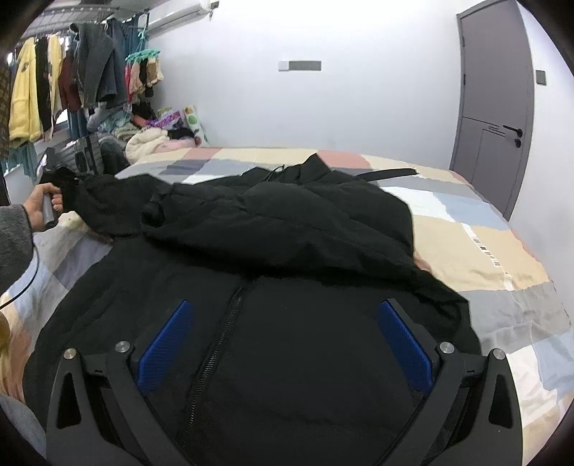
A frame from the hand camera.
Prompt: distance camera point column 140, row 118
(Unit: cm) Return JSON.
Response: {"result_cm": 157.4}

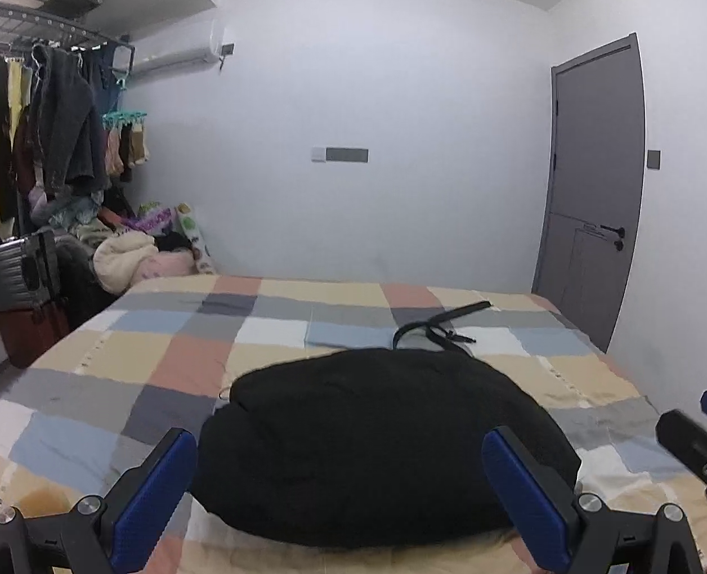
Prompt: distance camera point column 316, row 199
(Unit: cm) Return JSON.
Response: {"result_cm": 214.9}

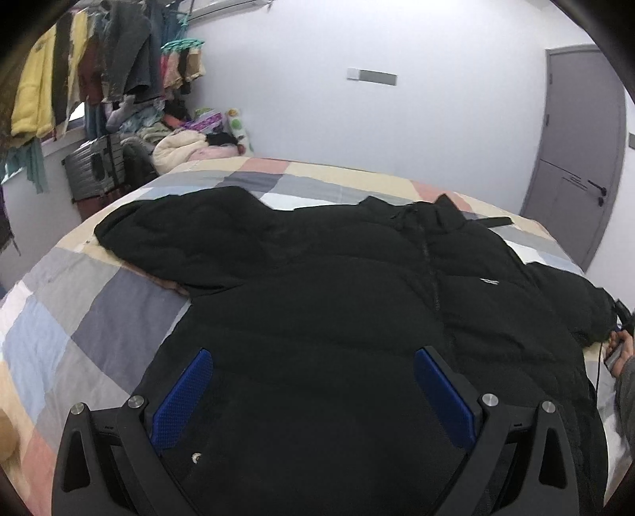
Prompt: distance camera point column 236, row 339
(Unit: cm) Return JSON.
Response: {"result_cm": 22.1}

